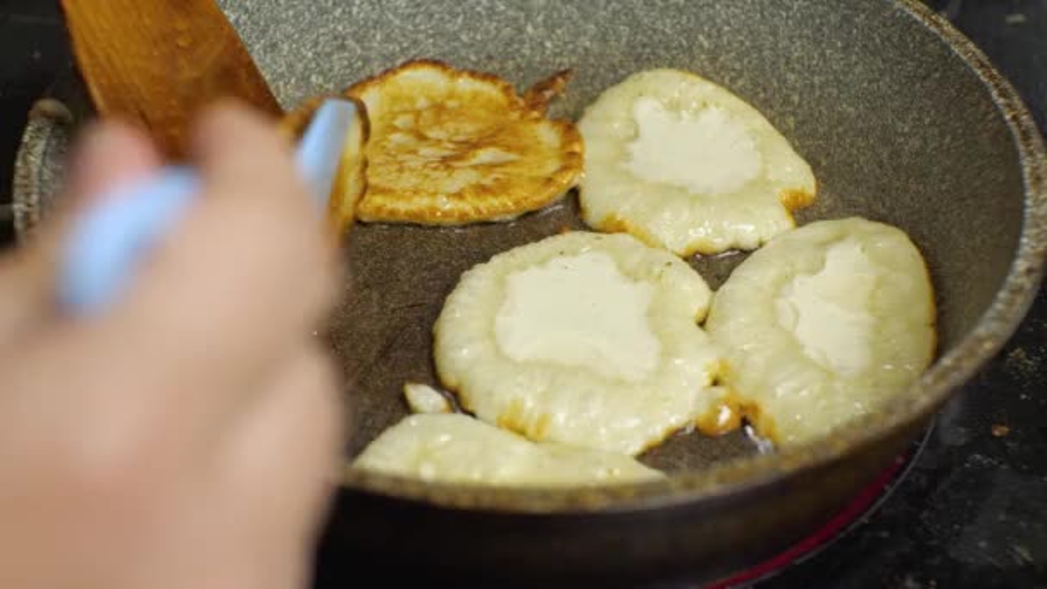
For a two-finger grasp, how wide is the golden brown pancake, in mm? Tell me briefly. About 75 millimetres, judging by the image.
